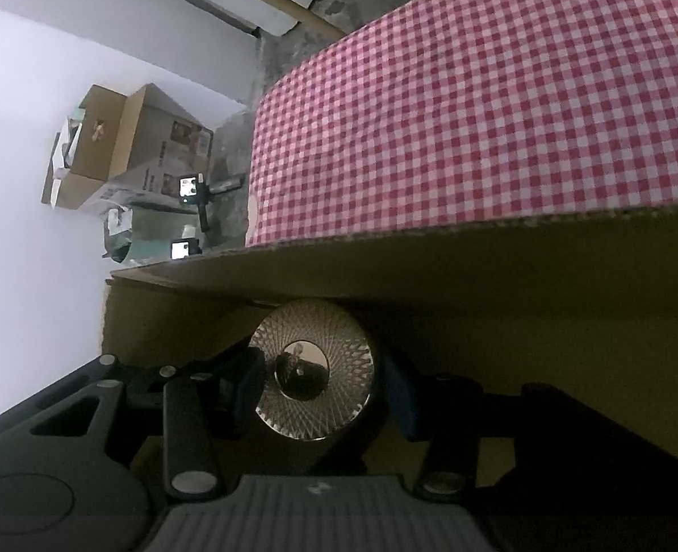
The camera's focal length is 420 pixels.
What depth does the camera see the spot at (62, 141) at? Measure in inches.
About 46.7in.
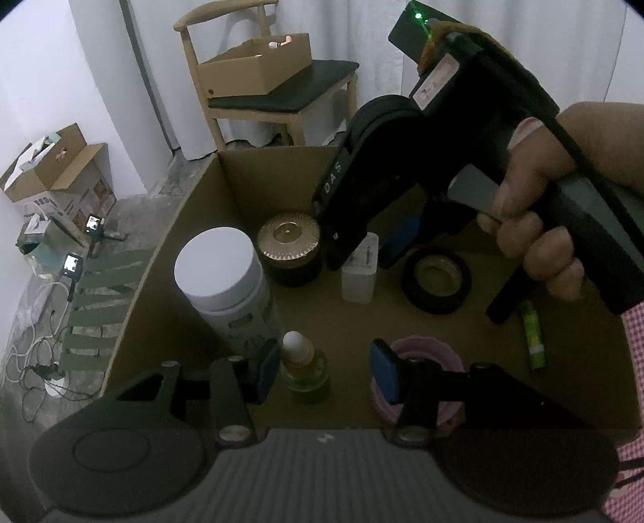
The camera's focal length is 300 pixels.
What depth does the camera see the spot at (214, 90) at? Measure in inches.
About 33.2in.
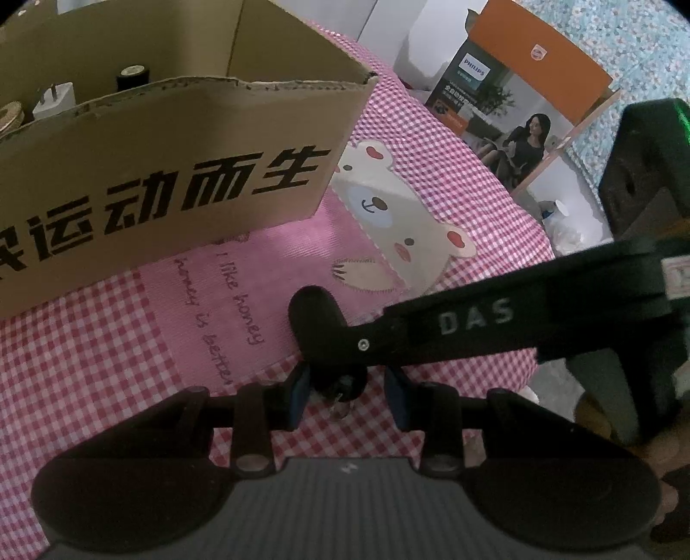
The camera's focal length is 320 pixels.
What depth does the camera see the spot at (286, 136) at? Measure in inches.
About 5.4in.
